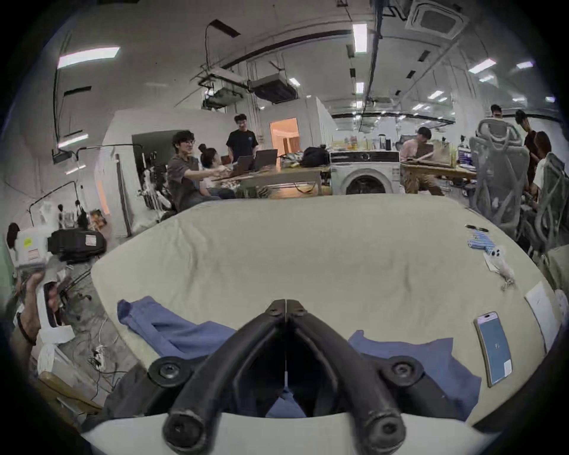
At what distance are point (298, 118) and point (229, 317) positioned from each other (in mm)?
6615

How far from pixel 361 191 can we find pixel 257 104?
20.731 ft

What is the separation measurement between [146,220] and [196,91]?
476.2 cm

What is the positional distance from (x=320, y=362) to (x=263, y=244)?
19.21 inches

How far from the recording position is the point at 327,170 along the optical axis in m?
1.17

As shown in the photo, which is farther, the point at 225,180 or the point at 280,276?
the point at 225,180

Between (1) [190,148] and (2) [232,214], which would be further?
(1) [190,148]

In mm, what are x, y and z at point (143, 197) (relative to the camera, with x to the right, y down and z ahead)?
(-3153, -672, 2868)

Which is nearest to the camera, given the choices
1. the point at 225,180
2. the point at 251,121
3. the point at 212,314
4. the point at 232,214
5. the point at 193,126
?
the point at 212,314

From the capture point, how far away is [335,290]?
319 millimetres

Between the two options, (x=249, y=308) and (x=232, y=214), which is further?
(x=232, y=214)

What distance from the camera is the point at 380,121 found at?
5.90 meters

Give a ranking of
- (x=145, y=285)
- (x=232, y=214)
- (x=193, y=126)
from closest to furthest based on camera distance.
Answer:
(x=145, y=285) → (x=232, y=214) → (x=193, y=126)

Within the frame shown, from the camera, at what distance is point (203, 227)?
777 millimetres

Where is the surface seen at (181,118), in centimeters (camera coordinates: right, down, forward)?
(-307.9, -326.3, 374.0)

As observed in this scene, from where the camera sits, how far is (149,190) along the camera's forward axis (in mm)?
2451

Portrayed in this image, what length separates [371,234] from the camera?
1.647ft

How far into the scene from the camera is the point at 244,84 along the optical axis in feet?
13.97

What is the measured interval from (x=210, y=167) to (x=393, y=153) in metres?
2.15

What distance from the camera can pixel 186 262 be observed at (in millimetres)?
485

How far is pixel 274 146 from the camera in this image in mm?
6080

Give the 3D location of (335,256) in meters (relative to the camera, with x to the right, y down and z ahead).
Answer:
(0.136, 0.076, 0.429)

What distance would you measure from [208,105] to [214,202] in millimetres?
5528
